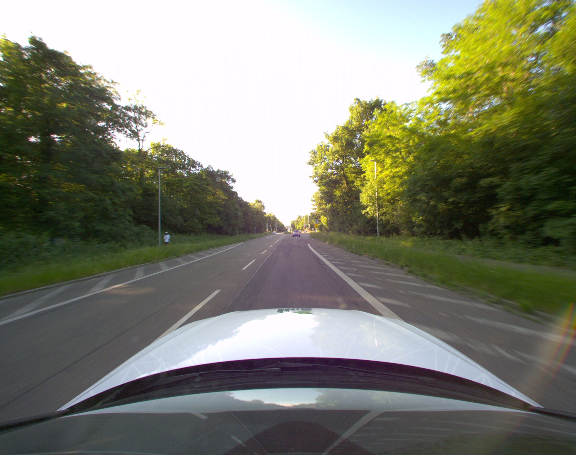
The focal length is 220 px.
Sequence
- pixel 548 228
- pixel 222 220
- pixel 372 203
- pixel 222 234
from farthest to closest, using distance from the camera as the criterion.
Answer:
1. pixel 222 234
2. pixel 222 220
3. pixel 372 203
4. pixel 548 228

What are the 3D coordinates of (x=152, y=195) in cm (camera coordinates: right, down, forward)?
(-1839, -397, 2847)

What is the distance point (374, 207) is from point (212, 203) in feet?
94.4

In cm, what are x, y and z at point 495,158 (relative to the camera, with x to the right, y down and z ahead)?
(879, -289, 932)

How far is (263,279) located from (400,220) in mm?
15435

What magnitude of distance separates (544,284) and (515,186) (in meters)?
6.19

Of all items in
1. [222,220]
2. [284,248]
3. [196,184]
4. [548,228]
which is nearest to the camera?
[548,228]

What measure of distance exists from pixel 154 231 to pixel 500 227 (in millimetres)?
32005

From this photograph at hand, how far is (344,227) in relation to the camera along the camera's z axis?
39911 millimetres

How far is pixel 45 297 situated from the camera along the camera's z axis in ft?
20.5

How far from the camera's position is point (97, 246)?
636 inches

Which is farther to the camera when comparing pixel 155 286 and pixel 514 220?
pixel 514 220

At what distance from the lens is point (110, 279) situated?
8.74 m

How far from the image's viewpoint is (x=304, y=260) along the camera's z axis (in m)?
11.4

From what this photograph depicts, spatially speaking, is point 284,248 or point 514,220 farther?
point 284,248

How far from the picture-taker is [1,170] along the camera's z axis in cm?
1410

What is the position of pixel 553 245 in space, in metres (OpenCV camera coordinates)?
(9.76, 0.70, 8.05)

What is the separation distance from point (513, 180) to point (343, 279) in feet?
29.7

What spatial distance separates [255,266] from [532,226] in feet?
37.4

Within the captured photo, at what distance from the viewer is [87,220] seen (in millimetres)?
19003

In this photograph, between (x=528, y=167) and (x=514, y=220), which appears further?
(x=514, y=220)

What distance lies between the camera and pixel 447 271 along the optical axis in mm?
6577

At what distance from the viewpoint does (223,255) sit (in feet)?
51.3
